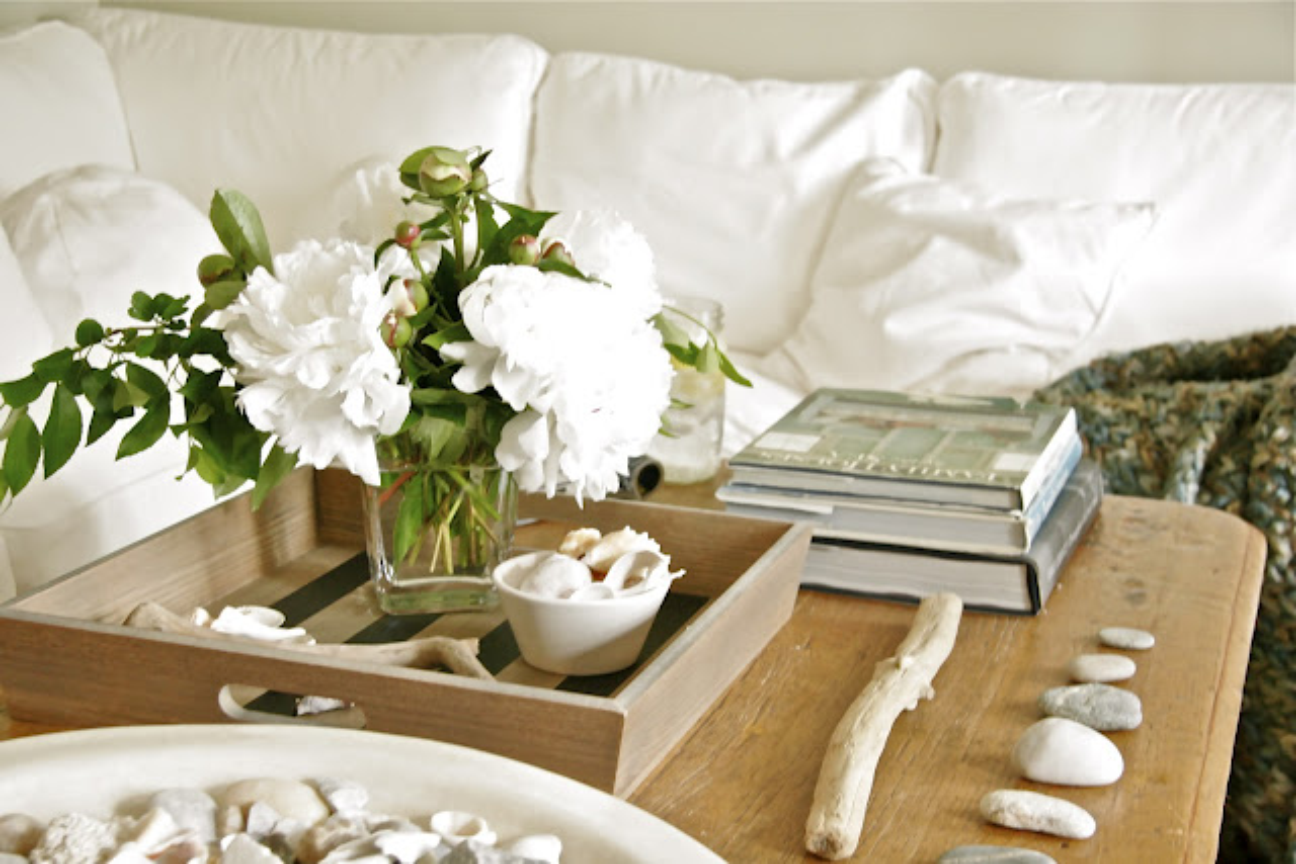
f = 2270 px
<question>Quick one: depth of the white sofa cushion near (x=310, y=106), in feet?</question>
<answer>10.8 feet.</answer>
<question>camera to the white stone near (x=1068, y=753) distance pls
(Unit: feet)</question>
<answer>I'd say 4.6 feet.</answer>
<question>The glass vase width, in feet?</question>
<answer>0.4 feet</answer>
